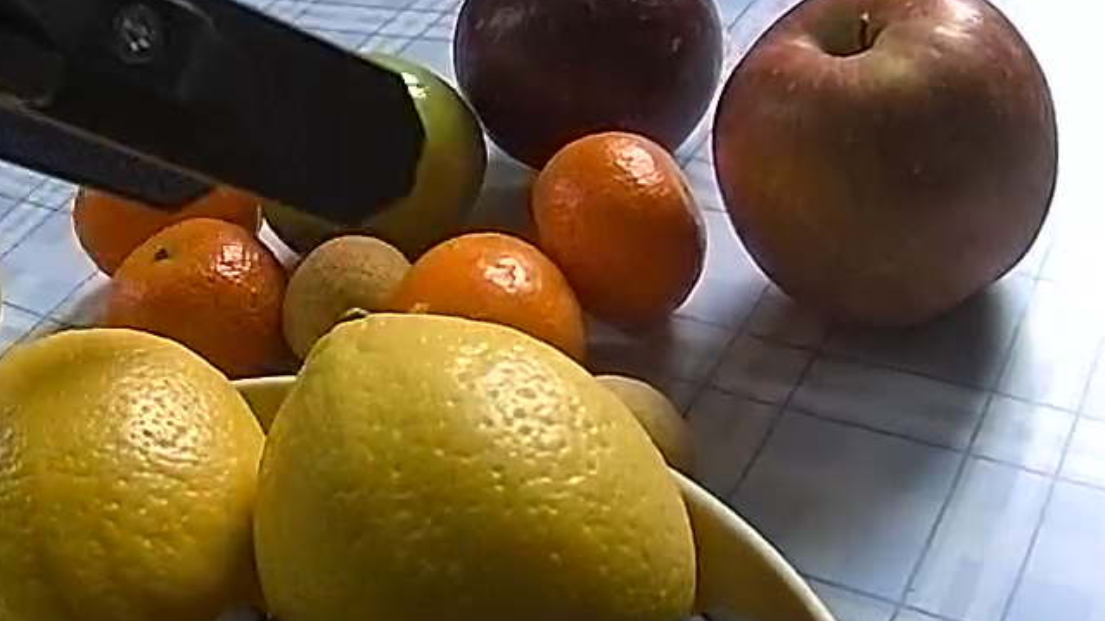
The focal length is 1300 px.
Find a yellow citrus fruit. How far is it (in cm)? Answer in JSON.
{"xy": [471, 535], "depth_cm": 13.4}
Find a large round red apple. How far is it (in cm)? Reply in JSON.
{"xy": [884, 128], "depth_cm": 21.0}
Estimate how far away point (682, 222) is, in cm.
24.3
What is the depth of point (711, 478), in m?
0.226
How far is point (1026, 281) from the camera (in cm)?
24.4
